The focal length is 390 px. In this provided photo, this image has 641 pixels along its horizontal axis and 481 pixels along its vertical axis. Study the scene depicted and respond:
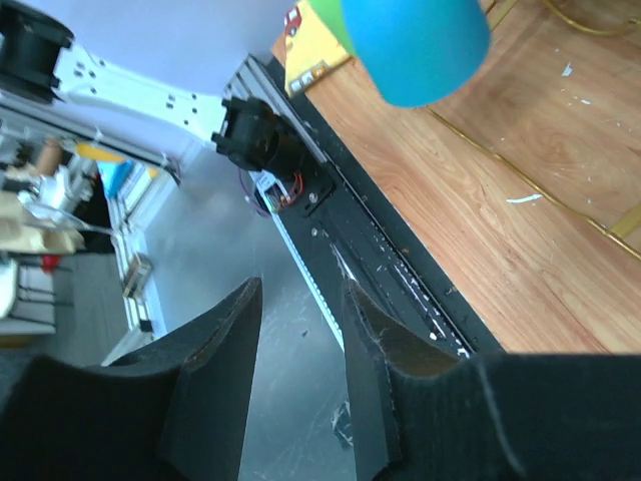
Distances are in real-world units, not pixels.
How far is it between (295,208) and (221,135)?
6.28 inches

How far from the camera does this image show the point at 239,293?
12.6 centimetres

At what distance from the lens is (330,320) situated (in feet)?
1.676

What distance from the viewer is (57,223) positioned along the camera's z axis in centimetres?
93.1

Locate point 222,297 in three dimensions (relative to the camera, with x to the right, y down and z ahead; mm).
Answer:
(-163, 102, 671)

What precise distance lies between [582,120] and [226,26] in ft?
2.045

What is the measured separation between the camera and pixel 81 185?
124.6 centimetres

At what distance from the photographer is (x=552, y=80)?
39.7 centimetres

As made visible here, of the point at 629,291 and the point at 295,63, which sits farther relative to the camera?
the point at 295,63

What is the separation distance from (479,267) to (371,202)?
0.172m

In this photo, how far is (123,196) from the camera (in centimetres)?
104.2

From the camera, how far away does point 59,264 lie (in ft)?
12.537

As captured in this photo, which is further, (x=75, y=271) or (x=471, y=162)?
(x=75, y=271)

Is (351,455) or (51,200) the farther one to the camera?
(51,200)

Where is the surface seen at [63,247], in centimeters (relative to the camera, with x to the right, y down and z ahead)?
(-94.2, 3.3, 143.1)

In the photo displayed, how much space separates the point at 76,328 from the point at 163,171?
9.732 ft

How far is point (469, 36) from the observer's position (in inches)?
9.30

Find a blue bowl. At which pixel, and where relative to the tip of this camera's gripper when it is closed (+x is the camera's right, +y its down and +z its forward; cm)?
(416, 45), offset (6.5, -13.3, 8.0)
